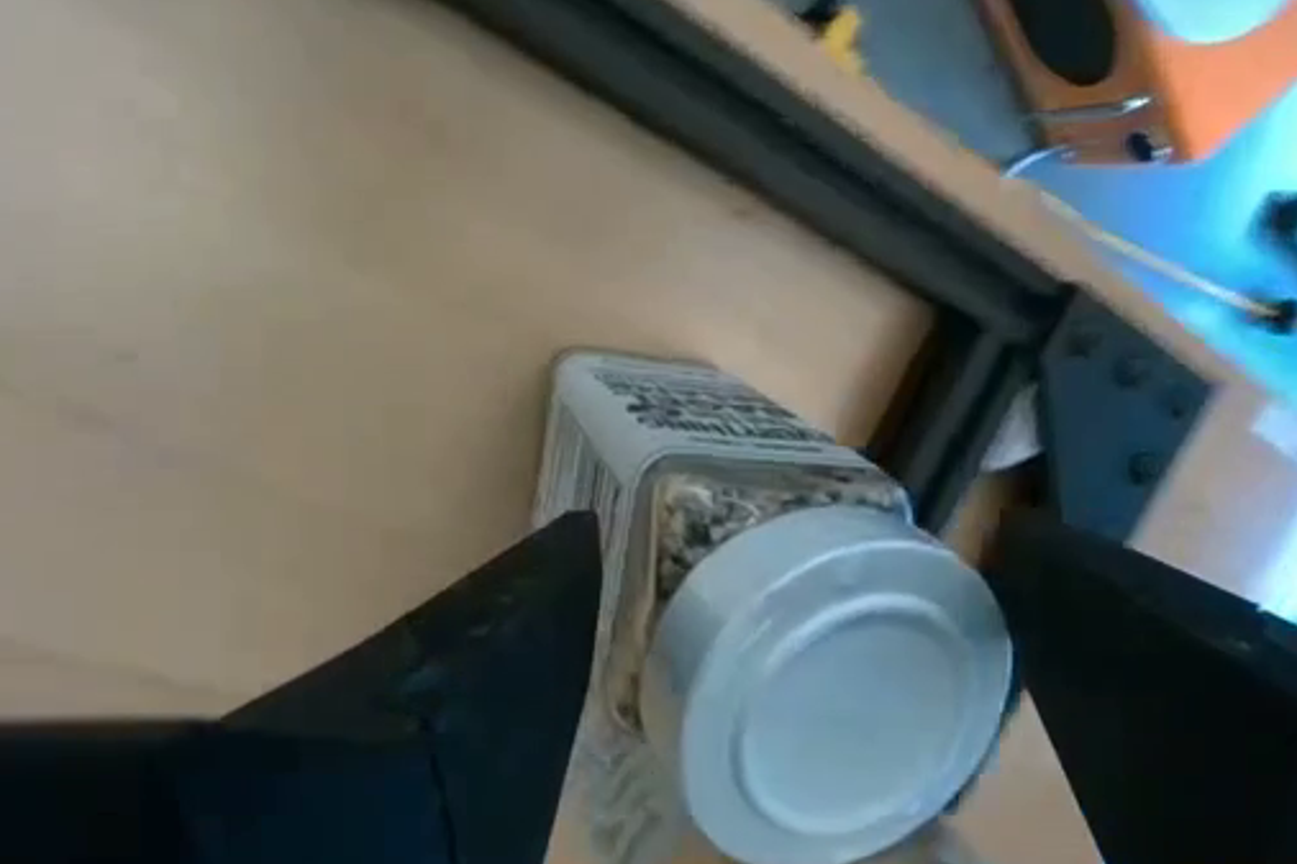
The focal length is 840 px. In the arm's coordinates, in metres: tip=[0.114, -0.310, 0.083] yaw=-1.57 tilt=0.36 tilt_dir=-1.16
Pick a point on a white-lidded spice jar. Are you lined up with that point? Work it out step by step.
White-lidded spice jar: pixel (829, 685)
Spot straight below the gripper: (793, 561)
Error right in the picture ≈ -0.002 m
Error up in the picture ≈ -0.008 m
Picture right, in the arm's axes = (cos(yaw), sin(yaw)) = (cos(-1.57), sin(-1.57)) = (0.001, -1.000)
Picture up, in the arm's axes = (-sin(yaw), cos(yaw)) = (1.000, 0.001)
Move = error right · picture right + error up · picture up = -0.002 · (0.001, -1.000) + (-0.008) · (1.000, 0.001) = (-0.008, 0.002) m
Goal = tip + move = (0.114, -0.310) + (-0.008, 0.002) = (0.106, -0.308) m
Distance to move = √((-0.008)² + 0.002²) = 0.008 m
Lined up (within 0.02 m)? 0.008 < 0.02, so yes
